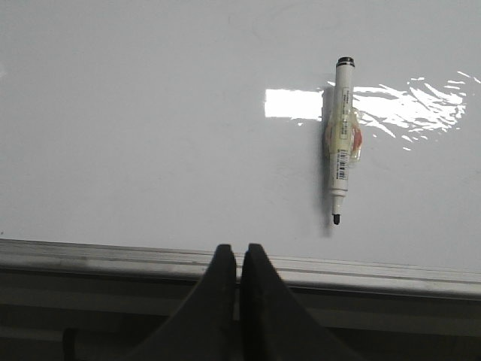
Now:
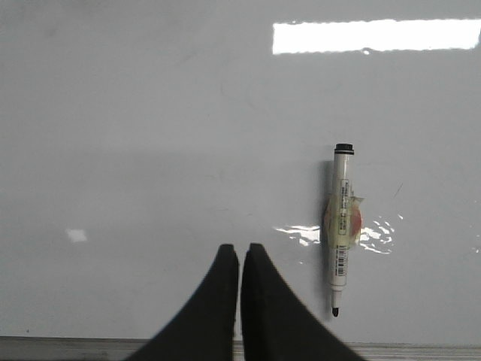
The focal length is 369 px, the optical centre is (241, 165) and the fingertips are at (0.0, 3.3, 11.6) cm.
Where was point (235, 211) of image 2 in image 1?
[236, 126]
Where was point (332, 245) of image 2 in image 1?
[333, 150]
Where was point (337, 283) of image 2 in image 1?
[339, 187]
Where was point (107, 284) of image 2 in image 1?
[95, 187]
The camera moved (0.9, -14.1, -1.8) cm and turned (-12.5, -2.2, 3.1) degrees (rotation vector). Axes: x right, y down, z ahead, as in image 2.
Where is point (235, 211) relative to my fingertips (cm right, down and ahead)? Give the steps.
In image 1: (236, 126)
Lens distortion: small
With the camera's turn undone = (236, 126) rotated by (12.5, 2.2, -3.1) degrees = (246, 41)
Disparity in y = 41 - 211 = -170 px
Pixels from centre = 41 - 165 = -124 px
Depth = (focal length * move down - pixels from centre * move ahead) / disparity = (369 * (-14.1) - (-124) * (-1.8)) / (-170) = (-5202.9 - 223.2) / (-170) = -5426.1 / (-170) = 31.9 cm
Right of the camera = (x - centre x) * depth / focal length = (235 - 241) * 31.9 / 369 = -0.5 cm
Down from the camera = (y - centre y) * depth / focal length = (211 - 165) * 31.9 / 369 = 4.0 cm
Offset = (right, down, depth) - fingertips = (-0.5, 4.0, 31.9) - (0.0, 3.3, 11.6) = (-0.5, 0.7, 20.3) cm
Between the fingers? no
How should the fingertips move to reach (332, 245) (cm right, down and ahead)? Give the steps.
In image 1: (333, 150)
Lens distortion: small
With the camera's turn undone = (333, 150) rotated by (12.5, 2.2, -3.1) degrees = (349, 61)
Disparity in y = 61 - 245 = -184 px
Pixels from centre = 61 - 165 = -104 px
Depth = (focal length * move down - pixels from centre * move ahead) / disparity = (369 * (-14.1) - (-104) * (-1.8)) / (-184) = (-5202.9 - 187.2) / (-184) = -5390.1 / (-184) = 29.3 cm
Right of the camera = (x - centre x) * depth / focal length = (332 - 241) * 29.3 / 369 = 7.2 cm
Down from the camera = (y - centre y) * depth / focal length = (245 - 165) * 29.3 / 369 = 6.4 cm
Offset = (right, down, depth) - fingertips = (7.2, 6.4, 29.3) - (0.0, 3.3, 11.6) = (7.2, 3.1, 17.7) cm
Between the fingers? no
